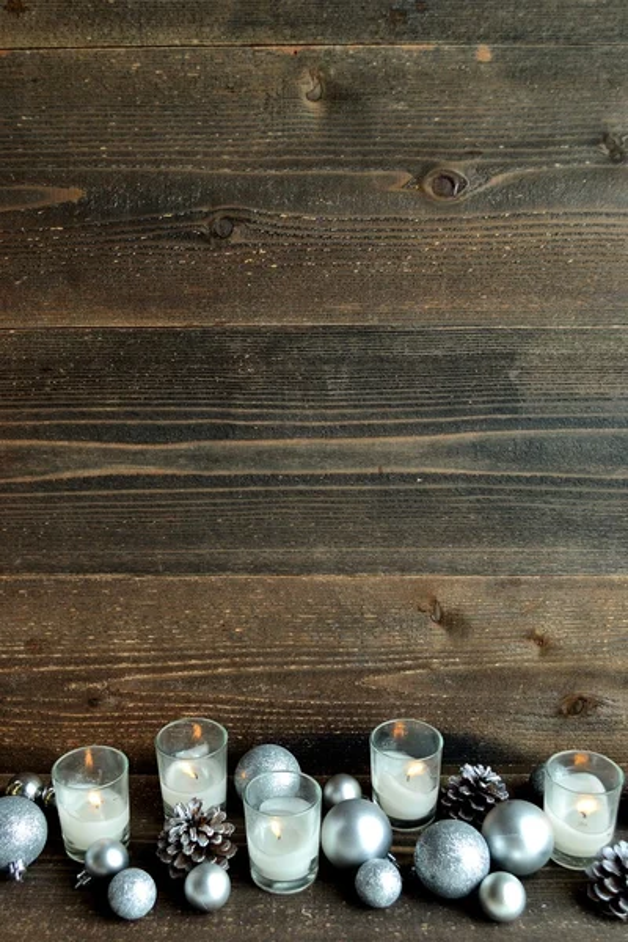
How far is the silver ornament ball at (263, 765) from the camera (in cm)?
100.4
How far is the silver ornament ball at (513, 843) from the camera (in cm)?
90.3
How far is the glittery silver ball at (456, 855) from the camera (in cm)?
87.4
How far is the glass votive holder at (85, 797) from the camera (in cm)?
93.0
